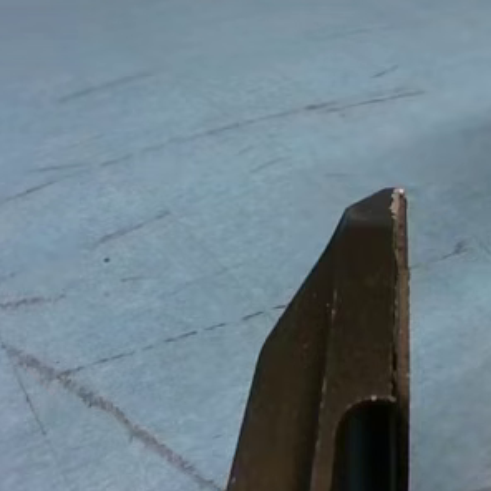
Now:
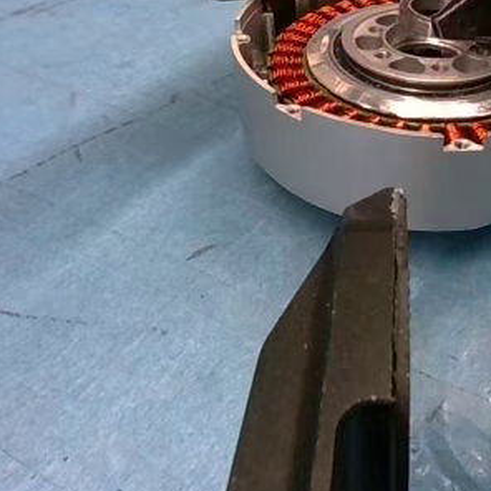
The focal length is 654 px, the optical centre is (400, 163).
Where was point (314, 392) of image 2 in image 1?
on the gripper
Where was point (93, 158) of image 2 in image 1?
hidden
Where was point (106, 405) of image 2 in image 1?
out of view
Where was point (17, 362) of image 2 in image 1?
out of view
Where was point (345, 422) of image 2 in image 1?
on the gripper
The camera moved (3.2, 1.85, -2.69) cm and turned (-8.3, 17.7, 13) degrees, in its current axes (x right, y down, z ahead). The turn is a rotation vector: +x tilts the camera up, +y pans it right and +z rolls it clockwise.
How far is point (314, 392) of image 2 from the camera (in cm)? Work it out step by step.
Match in image 1: it moves with the camera, so can't triangulate
Depth by eye: about 6.0 cm
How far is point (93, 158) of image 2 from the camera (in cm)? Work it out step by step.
Match in image 1: hidden, so can't triangulate
Depth by eye: about 16.6 cm
